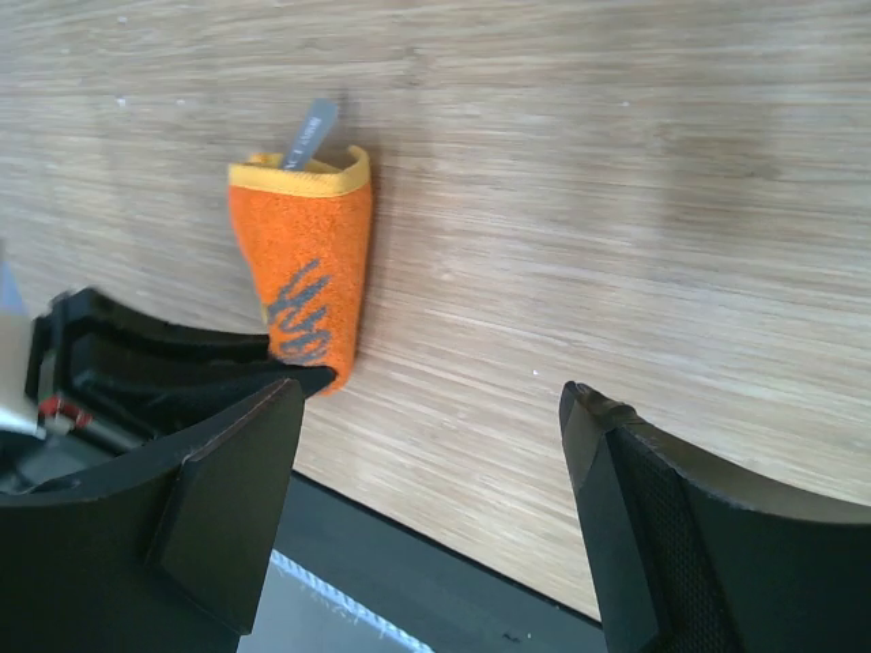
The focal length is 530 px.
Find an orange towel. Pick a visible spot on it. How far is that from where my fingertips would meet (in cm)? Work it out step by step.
Where the fingertips would meet: at (427, 390), depth ≈ 14.9 cm
Orange towel: at (301, 223), depth ≈ 23.1 cm
Ahead = object depth − fingertip depth = 23.1 − 14.9 = 8.2 cm
Right of the fingertips ≈ -5.6 cm
Down from the fingertips ≈ -6.2 cm
Distance = √(ahead² + right² + down²) = √(8.2² + (-5.6)² + (-6.2)²) = 11.7 cm
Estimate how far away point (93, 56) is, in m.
0.345
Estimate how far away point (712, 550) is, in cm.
6.7
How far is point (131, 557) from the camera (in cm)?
6.7
